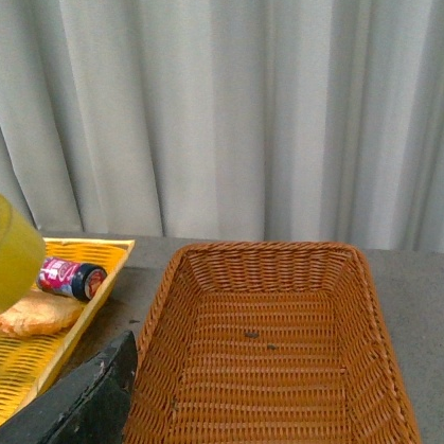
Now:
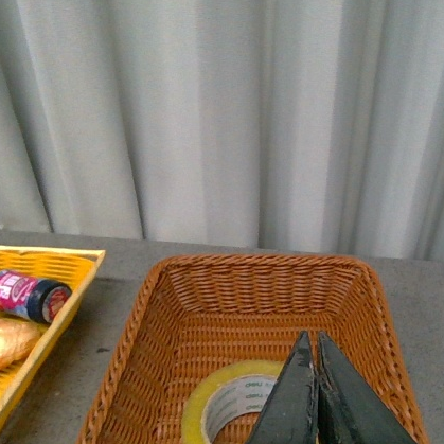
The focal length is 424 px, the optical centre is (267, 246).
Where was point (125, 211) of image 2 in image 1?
[148, 211]
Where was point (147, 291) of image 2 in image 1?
[172, 270]
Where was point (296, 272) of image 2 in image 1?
[296, 256]
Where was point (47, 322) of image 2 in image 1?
[87, 298]
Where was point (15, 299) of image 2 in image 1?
[61, 279]
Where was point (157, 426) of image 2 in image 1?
[182, 374]
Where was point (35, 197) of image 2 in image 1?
[69, 200]
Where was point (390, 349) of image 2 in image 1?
[373, 310]
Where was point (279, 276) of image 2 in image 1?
[281, 259]
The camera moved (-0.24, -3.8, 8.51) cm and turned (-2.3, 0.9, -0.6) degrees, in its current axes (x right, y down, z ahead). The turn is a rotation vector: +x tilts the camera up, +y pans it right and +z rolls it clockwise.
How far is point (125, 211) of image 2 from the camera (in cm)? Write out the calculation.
In image 1: (148, 211)
Lens distortion: small
With the camera's turn undone = (148, 211) rotated by (2.3, -0.9, 0.6) degrees = (141, 192)
Disparity in y = 192 - 211 = -19 px
Pixels from centre = 192 - 246 = -54 px
Depth = (focal length × move down - pixels from centre × move ahead) / disparity = (424 × (-3.8) - (-54) × 8.51) / (-19) = (-1611.2 - (-459.54)) / (-19) = -1151.66 / (-19) = 60.6 cm
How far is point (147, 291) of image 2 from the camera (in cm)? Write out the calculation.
In image 1: (172, 270)
Lens distortion: small
With the camera's turn undone = (172, 270) rotated by (2.3, -0.9, 0.6) degrees = (165, 252)
Disparity in y = 252 - 291 = -39 px
Pixels from centre = 252 - 246 = 6 px
Depth = (focal length × move down - pixels from centre × move ahead) / disparity = (424 × (-3.8) - 6 × 8.51) / (-39) = (-1611.2 - 51.06) / (-39) = -1662.26 / (-39) = 42.6 cm
